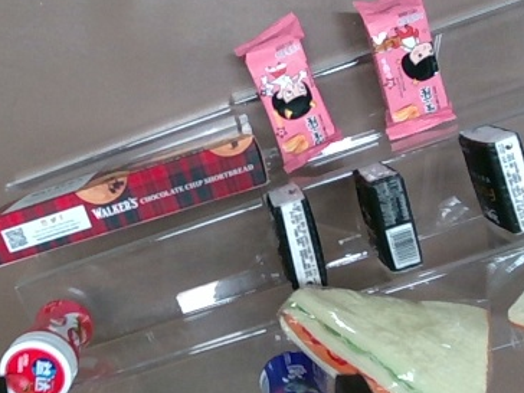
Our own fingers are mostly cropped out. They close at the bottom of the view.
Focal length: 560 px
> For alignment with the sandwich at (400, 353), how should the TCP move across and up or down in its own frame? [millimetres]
129mm right, then 76mm down
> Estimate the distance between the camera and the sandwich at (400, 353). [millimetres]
351mm
